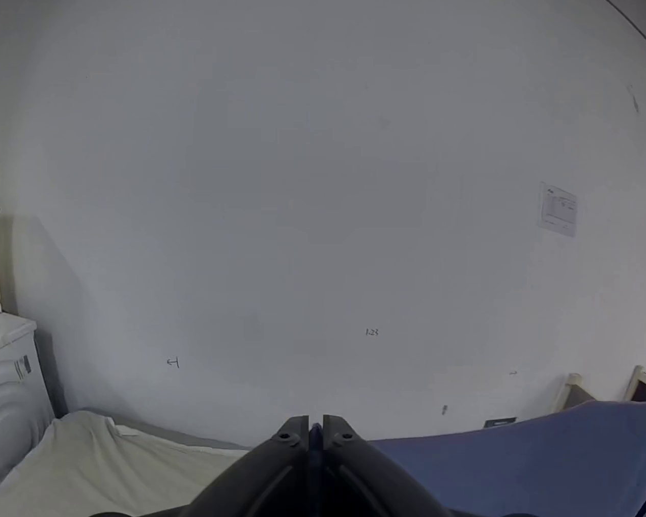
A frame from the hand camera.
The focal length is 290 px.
Estimate the camera's range to pixel (441, 222). 84.0 cm
Pixel (81, 133) and pixel (277, 443): which one is nearer to the camera? Pixel (277, 443)
Camera distance of pixel (354, 251)? 83.8 cm
